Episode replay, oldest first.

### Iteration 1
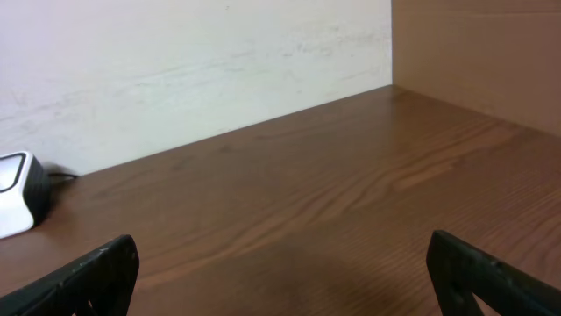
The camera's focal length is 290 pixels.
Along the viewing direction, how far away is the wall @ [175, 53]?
52 cm
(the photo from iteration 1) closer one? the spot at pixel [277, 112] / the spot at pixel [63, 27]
the spot at pixel [63, 27]
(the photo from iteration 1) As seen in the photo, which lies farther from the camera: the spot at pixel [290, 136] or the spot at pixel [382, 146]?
the spot at pixel [290, 136]

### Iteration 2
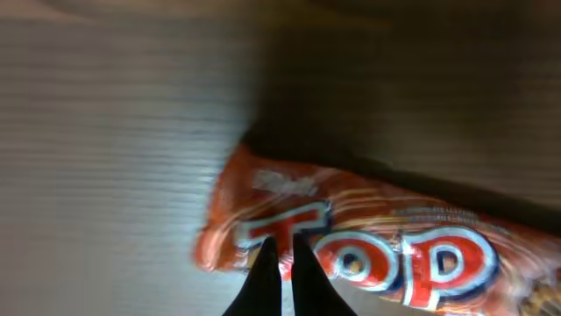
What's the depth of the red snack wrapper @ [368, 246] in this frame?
10 cm

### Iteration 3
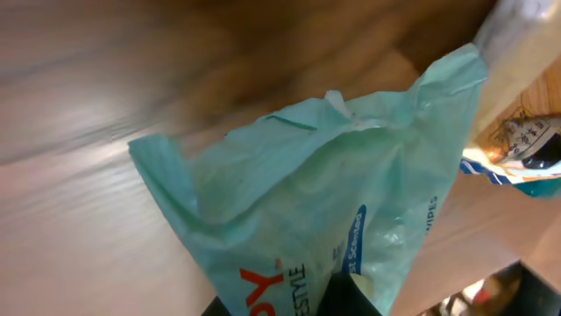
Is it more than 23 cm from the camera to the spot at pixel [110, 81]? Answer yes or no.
no

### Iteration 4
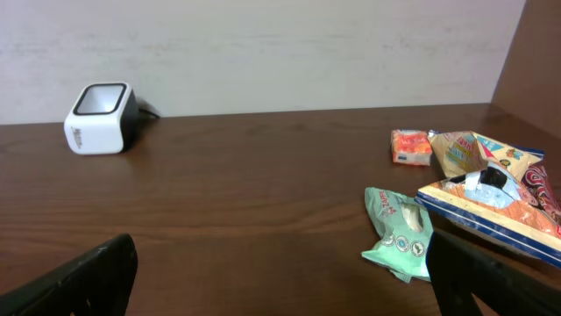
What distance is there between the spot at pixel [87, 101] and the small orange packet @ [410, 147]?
53 cm
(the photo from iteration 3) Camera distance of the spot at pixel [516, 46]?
15 cm
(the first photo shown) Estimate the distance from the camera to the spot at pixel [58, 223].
43 cm
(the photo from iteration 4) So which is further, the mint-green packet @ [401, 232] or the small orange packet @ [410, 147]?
the small orange packet
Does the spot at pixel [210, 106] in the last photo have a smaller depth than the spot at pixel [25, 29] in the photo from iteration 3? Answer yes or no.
no
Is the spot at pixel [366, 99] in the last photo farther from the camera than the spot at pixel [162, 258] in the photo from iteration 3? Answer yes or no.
yes
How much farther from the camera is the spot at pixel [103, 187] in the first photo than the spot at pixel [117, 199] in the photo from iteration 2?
38 cm
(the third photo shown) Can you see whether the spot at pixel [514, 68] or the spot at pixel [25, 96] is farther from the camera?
the spot at pixel [514, 68]
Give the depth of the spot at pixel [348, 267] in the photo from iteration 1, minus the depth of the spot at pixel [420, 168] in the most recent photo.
-14 cm
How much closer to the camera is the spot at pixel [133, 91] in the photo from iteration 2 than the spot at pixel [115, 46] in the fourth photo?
41 cm
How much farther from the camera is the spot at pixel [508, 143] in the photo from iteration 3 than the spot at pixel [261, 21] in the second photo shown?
3 cm
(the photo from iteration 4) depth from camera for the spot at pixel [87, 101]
47 cm
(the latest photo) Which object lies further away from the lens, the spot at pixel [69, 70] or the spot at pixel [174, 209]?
the spot at pixel [69, 70]
